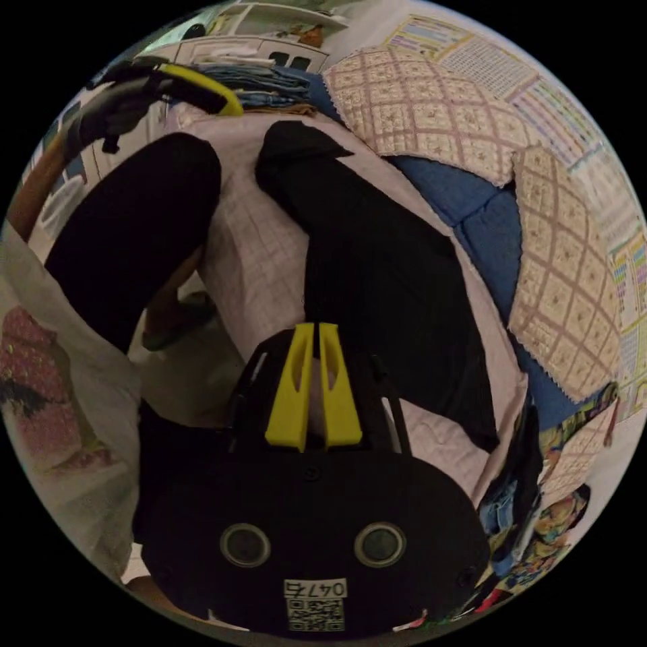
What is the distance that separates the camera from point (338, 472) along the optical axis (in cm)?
4.5

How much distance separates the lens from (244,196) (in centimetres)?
23.5

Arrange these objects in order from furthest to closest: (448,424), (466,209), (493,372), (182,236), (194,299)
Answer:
(194,299)
(466,209)
(493,372)
(448,424)
(182,236)

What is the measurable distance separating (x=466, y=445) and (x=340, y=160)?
685 millimetres

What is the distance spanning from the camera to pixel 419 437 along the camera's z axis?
222 millimetres

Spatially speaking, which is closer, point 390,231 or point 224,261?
point 224,261

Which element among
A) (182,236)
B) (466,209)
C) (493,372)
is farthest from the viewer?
(466,209)

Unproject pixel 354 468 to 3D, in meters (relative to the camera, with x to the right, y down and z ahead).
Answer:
(0.009, 0.041, 0.046)

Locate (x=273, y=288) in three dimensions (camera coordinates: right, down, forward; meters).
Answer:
(-0.062, -0.047, 0.218)

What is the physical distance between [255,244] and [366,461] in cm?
25.2

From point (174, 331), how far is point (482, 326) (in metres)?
0.908

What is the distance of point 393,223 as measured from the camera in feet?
0.990

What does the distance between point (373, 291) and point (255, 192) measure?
0.786ft

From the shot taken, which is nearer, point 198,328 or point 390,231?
point 390,231

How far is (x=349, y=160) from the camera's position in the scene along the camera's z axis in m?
0.380

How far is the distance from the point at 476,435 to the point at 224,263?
0.524m

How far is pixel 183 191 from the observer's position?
0.523 feet

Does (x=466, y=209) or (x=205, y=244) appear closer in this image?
(x=205, y=244)

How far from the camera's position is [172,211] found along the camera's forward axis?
162 mm

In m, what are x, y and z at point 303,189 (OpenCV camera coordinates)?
(-0.035, -0.220, 0.254)

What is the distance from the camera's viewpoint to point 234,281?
23.5cm

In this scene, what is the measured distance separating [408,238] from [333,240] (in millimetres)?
155

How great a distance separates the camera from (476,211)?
441 mm
